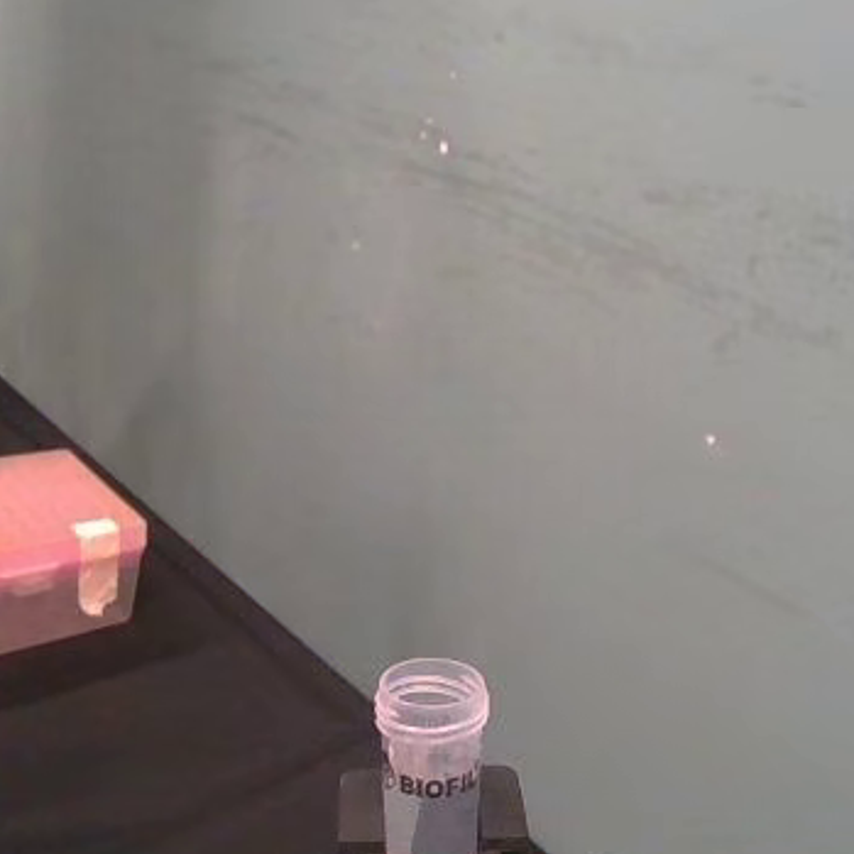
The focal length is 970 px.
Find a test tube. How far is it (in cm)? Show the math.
Pixel: (429, 705)
Endpoints: (385, 825), (475, 825)
Size in pixels = 475 - 385 = 90 px
Real size ≈ 1.4 cm
Depth = focal length * real size / size in pixels = 970 * 1.4 / 90 = 15.1 cm
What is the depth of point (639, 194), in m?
0.69
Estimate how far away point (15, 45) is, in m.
1.28
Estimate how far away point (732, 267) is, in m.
0.65
